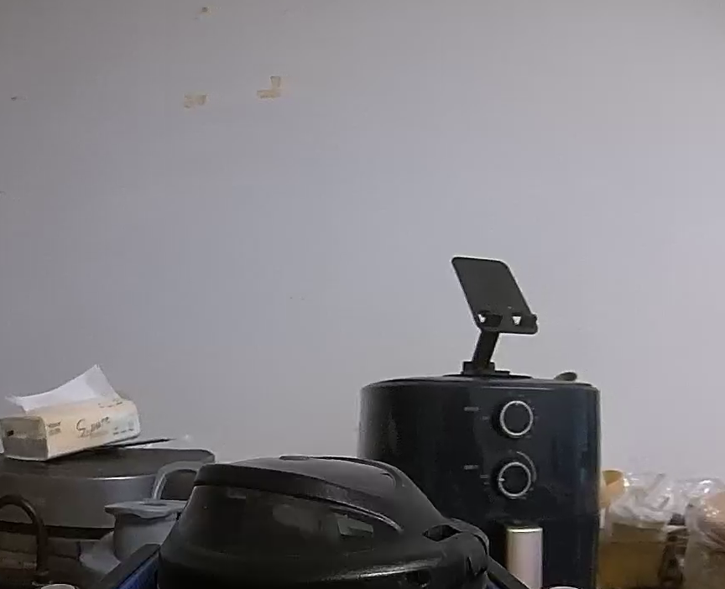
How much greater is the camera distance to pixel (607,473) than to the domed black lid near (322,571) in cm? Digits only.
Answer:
73.7
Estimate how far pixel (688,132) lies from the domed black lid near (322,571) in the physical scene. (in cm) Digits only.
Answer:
134.0
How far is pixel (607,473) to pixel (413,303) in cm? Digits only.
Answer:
41.8
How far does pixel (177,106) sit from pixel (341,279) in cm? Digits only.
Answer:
44.1
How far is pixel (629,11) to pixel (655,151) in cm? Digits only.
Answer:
35.2
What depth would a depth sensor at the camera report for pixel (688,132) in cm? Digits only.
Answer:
116.3
